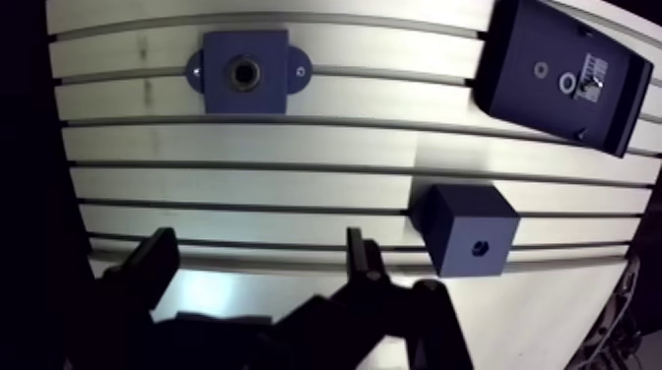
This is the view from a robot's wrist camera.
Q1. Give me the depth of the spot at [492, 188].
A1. Looks like 15.4 inches.

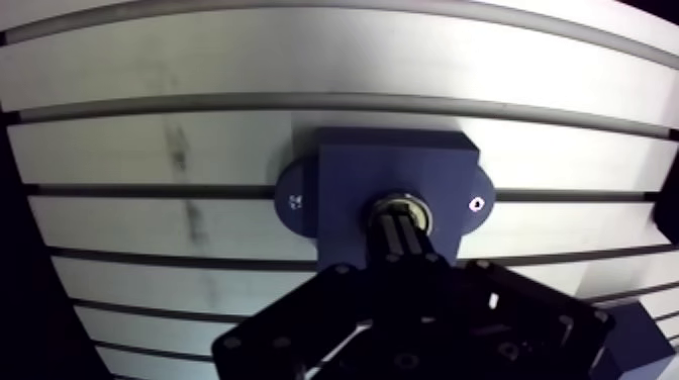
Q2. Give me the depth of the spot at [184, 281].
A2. Looks like 9.3 inches.

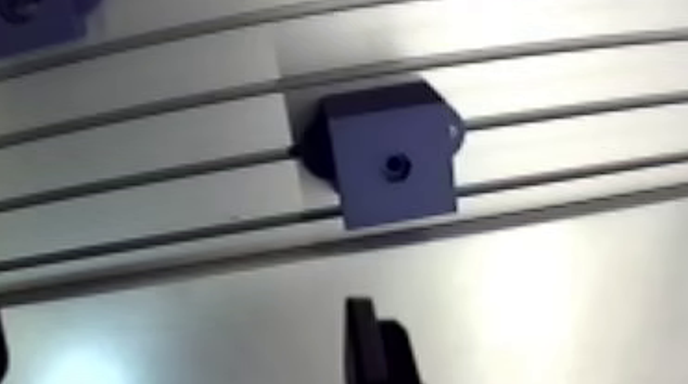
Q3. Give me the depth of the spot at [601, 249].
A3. Looks like 21.4 inches.

